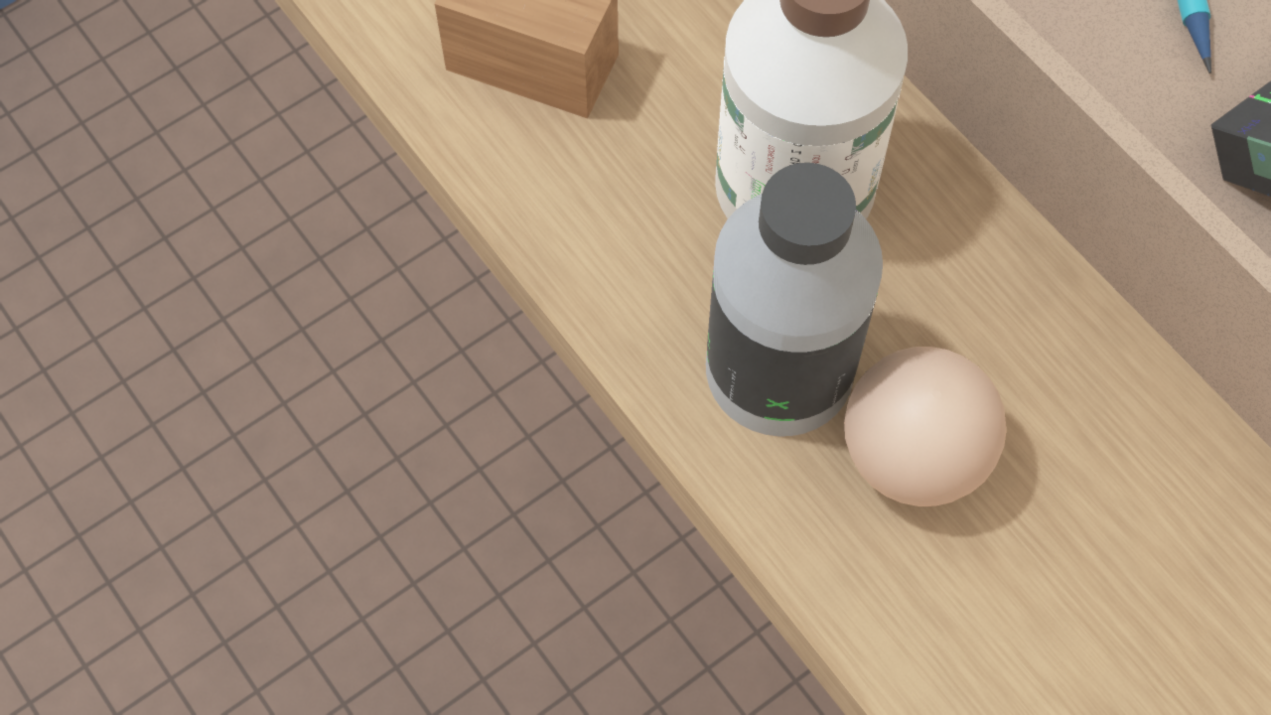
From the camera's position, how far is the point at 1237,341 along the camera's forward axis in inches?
25.34

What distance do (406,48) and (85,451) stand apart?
96.9cm

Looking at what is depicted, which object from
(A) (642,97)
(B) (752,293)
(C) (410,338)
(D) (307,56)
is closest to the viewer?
(B) (752,293)

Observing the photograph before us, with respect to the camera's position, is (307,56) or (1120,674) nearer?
(1120,674)

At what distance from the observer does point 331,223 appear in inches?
66.79

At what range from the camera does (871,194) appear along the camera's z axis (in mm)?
688

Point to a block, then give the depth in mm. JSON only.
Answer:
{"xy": [533, 47], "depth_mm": 695}

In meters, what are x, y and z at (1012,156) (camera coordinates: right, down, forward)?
(0.147, -0.078, 0.701)

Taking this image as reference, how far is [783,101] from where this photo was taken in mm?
615

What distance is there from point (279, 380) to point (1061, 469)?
1078 mm

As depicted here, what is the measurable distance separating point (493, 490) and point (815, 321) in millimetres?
1023

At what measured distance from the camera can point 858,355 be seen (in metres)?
0.636

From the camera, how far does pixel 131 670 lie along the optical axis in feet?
4.980

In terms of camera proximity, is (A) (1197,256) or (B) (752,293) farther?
(A) (1197,256)

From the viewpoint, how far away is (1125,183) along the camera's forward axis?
645 millimetres

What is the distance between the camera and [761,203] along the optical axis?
0.567 metres

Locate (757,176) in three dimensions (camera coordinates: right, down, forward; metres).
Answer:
(0.045, -0.066, 0.659)

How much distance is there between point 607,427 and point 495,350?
0.418 feet
